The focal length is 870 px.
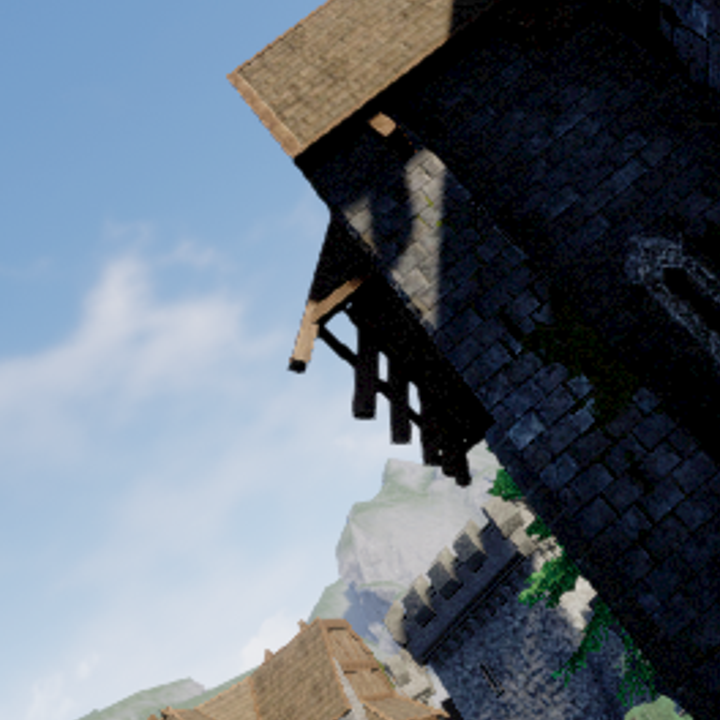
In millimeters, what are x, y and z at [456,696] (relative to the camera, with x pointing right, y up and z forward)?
(5673, -17773, 52996)

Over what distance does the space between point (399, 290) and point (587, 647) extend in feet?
48.9

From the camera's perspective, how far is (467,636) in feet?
171

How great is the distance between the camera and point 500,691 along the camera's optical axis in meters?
50.9

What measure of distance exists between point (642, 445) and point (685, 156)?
7.99 ft

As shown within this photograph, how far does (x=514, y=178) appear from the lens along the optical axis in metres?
7.27

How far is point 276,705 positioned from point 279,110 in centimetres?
2684

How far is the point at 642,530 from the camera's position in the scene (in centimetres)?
606

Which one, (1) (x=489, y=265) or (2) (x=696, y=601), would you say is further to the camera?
(1) (x=489, y=265)

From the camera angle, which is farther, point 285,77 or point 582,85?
point 285,77

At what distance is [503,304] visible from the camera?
6.79 meters

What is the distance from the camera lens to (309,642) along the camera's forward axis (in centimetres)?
3274

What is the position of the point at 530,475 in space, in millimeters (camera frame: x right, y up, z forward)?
(1547, -943, 8041)

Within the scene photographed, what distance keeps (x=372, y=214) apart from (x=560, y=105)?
1934 millimetres

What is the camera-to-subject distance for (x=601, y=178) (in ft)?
23.1

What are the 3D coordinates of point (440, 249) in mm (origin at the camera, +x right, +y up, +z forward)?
(678, 947, 7079)

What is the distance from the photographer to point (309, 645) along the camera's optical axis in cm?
3264

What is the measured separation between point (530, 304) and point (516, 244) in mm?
538

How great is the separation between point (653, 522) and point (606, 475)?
0.41 meters

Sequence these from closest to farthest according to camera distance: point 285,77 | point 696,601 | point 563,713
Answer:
point 696,601
point 285,77
point 563,713

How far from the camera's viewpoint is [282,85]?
9042 mm

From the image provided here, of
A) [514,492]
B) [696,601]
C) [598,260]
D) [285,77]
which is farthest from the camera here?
[514,492]
